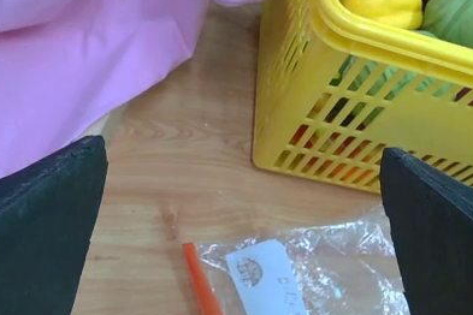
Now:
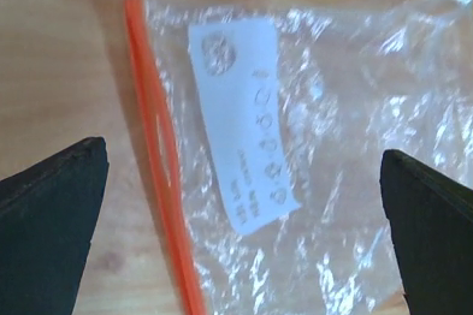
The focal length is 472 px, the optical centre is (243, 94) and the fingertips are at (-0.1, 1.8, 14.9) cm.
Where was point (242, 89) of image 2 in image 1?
[273, 295]
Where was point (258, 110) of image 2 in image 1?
[289, 309]
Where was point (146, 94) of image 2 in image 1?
[206, 308]
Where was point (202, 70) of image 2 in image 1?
[241, 284]
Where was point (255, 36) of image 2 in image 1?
[272, 253]
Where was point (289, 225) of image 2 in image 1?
out of view
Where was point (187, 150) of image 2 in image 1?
out of view
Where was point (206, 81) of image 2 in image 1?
[246, 292]
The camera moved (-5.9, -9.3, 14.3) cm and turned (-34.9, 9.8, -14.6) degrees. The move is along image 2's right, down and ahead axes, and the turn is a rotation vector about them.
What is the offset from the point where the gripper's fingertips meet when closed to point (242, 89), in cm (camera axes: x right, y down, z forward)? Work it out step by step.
Same point in image 1: (273, 295)
Lens distortion: small
Without the rotation = (273, 295) rotated by (34.9, -9.8, 14.6) degrees = (178, -12)
Parallax in y = -12 - 89 = -101 px
Pixels from centre = -12 - 94 = -106 px
Depth = (focal length · move down - pixels from centre · move ahead) / parallax = (472 · (-9.3) - (-106) · 14.3) / (-101) = (-4389.6 - (-1515.8)) / (-101) = -2873.8 / (-101) = 28.5 cm
Right of the camera = (x - centre x) · depth / focal length = (242 - 243) · 28.5 / 472 = -0.1 cm
Down from the camera = (y - centre y) · depth / focal length = (89 - 94) · 28.5 / 472 = -0.3 cm
From the fingertips = (right, down, depth) - fingertips = (-0.1, -0.3, 28.5) - (-0.1, 1.8, 14.9) = (0.0, -2.1, 13.6) cm
Would the fingertips close on that exact spot? no
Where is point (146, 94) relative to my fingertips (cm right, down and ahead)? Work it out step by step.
Same point in image 1: (206, 308)
Lens distortion: small
Without the rotation = (206, 308) rotated by (34.9, -9.8, 14.6) degrees = (112, -16)
Parallax in y = -16 - 94 = -110 px
Pixels from centre = -16 - 94 = -110 px
Depth = (focal length · move down - pixels from centre · move ahead) / parallax = (472 · (-9.3) - (-110) · 14.3) / (-110) = (-4389.6 - (-1573)) / (-110) = -2816.6 / (-110) = 25.6 cm
Right of the camera = (x - centre x) · depth / focal length = (146 - 243) · 25.6 / 472 = -5.3 cm
Down from the camera = (y - centre y) · depth / focal length = (94 - 94) · 25.6 / 472 = 0.0 cm
From the fingertips = (right, down, depth) - fingertips = (-5.3, 0.0, 25.6) - (-0.1, 1.8, 14.9) = (-5.2, -1.8, 10.7) cm
Would the fingertips close on that exact spot? no
